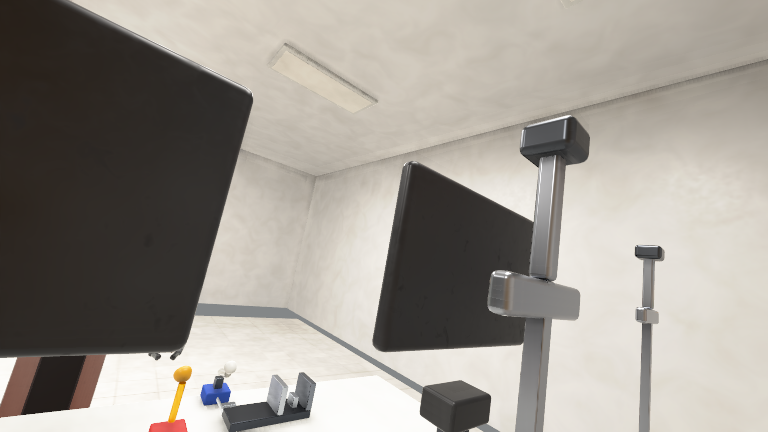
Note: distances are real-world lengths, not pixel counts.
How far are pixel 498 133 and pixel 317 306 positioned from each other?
4.85 meters

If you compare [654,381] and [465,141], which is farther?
[465,141]

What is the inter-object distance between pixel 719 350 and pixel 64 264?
132.55 inches

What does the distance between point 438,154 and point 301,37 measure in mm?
2557

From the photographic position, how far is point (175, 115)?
1.305ft

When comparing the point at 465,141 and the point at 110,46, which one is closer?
the point at 110,46

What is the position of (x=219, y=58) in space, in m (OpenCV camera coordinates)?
(-1.943, -1.861, 3.526)

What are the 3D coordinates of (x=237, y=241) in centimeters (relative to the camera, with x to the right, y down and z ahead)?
(-332.1, 57.8, 676.5)

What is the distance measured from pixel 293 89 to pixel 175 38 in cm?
131.2

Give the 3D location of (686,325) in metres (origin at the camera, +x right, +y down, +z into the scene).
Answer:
(2.283, 0.826, 2.252)

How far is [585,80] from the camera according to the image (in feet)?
9.26

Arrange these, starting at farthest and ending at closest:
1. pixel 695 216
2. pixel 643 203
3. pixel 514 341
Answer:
pixel 643 203 > pixel 695 216 > pixel 514 341

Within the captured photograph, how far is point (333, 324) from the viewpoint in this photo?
5.75 m

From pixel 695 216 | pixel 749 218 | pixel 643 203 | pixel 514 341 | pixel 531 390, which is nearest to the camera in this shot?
pixel 531 390

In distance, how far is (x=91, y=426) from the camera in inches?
36.07

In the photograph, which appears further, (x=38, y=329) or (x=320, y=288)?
(x=320, y=288)

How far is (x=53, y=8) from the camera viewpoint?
329 mm

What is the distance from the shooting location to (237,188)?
6.78 m

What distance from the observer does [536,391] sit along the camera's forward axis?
29.6cm

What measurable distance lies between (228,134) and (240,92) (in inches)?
2.69

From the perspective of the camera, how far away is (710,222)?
228.8 centimetres

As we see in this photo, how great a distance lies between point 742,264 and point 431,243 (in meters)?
2.86

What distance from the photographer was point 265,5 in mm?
2624
